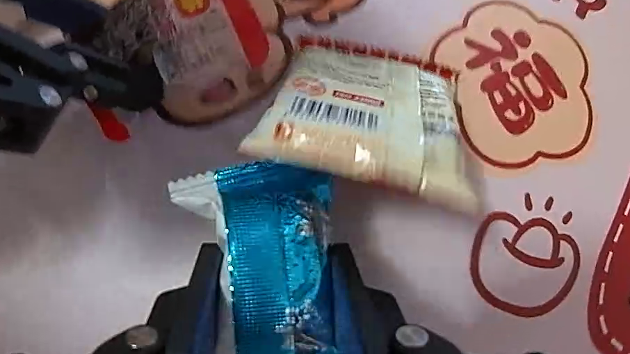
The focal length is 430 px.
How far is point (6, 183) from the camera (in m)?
0.176
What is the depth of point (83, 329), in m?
0.141
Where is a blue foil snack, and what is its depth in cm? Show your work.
Location: (274, 213)
Opposite edges: (229, 292), (330, 280)
Size in pixels = √((330 - 229)² + (292 - 280)²) = 102 px
Real size ≈ 2.7 cm
Distance = focal length · real size / size in pixels = 430 · 2.7 / 102 = 11.4 cm
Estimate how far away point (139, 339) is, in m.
0.078
